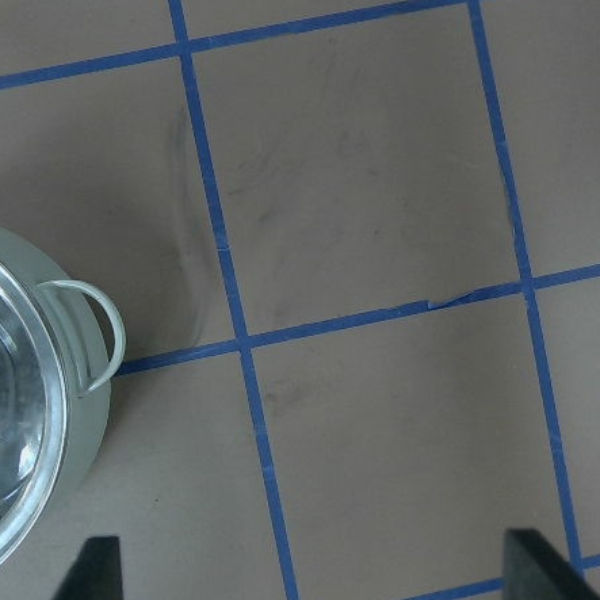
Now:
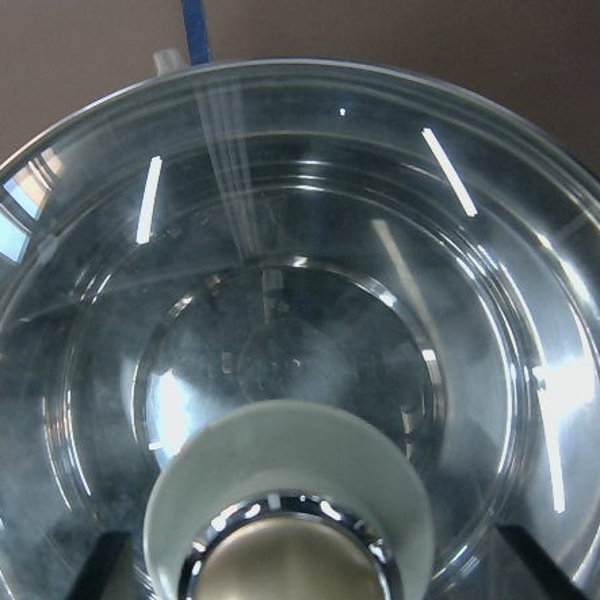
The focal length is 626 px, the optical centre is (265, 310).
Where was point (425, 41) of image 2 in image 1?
[28, 164]
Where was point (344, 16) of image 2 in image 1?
out of view
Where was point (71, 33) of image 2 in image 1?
out of view
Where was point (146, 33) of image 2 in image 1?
out of view
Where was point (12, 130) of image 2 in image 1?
out of view
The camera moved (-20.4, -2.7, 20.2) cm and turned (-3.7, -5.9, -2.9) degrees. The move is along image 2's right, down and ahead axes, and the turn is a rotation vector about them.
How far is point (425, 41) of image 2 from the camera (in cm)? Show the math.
In image 1: (28, 164)
Lens distortion: small
Corrected for the turn = (28, 164) rotated by (3.7, 5.9, 2.9) degrees = (104, 116)
Shift in x = 104 − 425 = -321 px
Pixels from centre = 104 − 265 = -161 px
Depth = (focal length × move right − pixels from centre × move ahead) ÷ shift = (626 × (-20.4) − (-161) × 20.2) ÷ (-321) = (-12770.4 − (-3252.2)) ÷ (-321) = -9518.2 ÷ (-321) = 29.7 cm
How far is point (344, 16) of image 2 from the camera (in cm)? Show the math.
In image 1: out of view, so can't triangulate
Depth ≈ 29.6 cm
